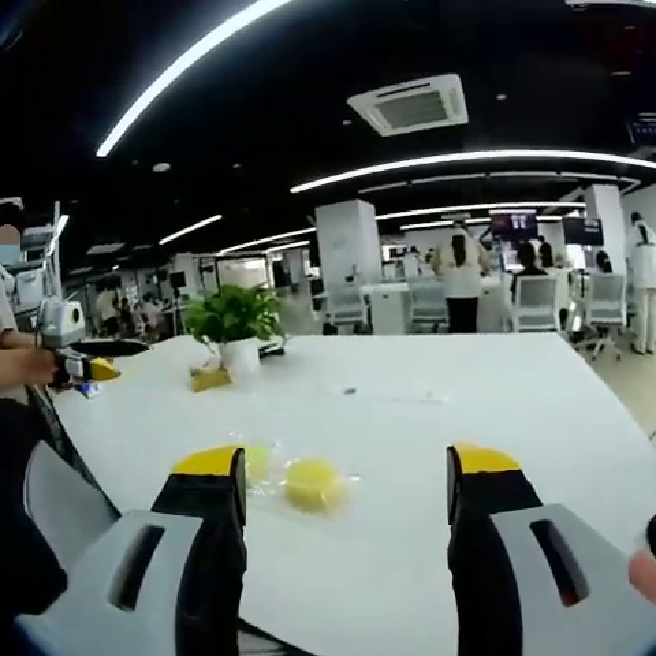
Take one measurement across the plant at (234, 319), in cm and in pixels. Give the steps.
Physical size ≈ 18.2 cm
Edge pixels: (231, 285), (236, 340)
Size in pixels = sqrt((236 - 231)^2 + (340 - 285)^2) = 55 px
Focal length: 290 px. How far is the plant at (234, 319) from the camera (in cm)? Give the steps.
Depth = focal length * physical size / size in pixels = 290 * 18.2 / 55 = 96.0 cm
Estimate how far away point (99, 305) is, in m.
4.18
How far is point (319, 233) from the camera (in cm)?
577.3
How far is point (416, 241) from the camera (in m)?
5.86
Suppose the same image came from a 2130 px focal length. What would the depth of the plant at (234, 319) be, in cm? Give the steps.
Depth = focal length * physical size / size in pixels = 2130 * 18.2 / 55 = 704.8 cm
